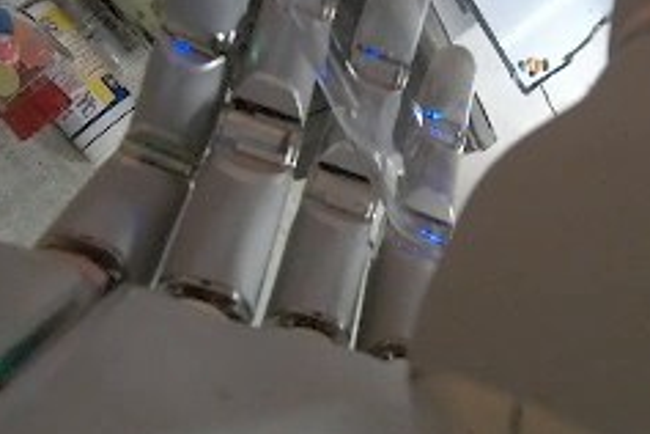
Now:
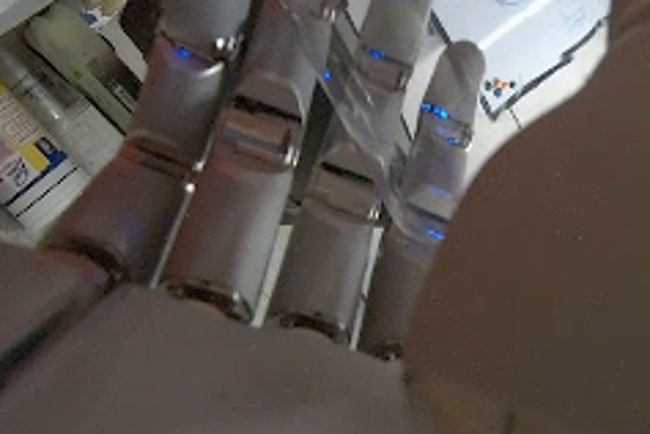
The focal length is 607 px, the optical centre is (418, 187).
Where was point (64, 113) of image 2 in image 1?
[124, 58]
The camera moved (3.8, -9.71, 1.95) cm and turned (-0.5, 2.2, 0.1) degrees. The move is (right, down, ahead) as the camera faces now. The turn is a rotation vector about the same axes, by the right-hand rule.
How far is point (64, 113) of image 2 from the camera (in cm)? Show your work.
Same point in image 1: (124, 58)
Lens distortion: small, but non-square pixels can throw off triangulation
Estimated depth ≈ 93.3 cm
